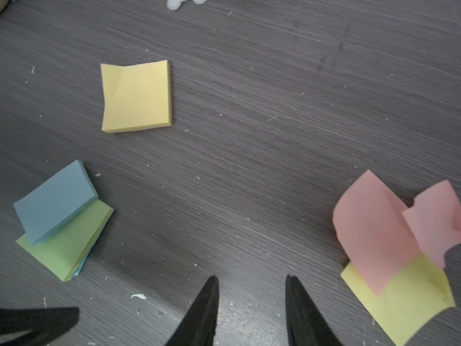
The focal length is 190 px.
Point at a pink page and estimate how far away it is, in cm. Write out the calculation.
Position in the image: (374, 233)
Opposite edges: (348, 256), (402, 202)
Span in the image = √((402 − 348)² + (256 − 202)²) = 76 px
Real span ≈ 6.7 cm
Distance from the camera = focal length × real span / span in the image = 190 × 6.7 / 76 = 16.8 cm
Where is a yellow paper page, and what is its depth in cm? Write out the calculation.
Position in the image: (416, 294)
Opposite edges: (368, 310), (431, 262)
Span in the image = √((431 − 368)² + (310 − 262)²) = 79 px
Real span ≈ 6.5 cm
Distance from the camera = focal length × real span / span in the image = 190 × 6.5 / 79 = 15.6 cm
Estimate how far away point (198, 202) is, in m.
0.207
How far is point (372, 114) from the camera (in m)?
0.201
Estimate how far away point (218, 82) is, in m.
0.228
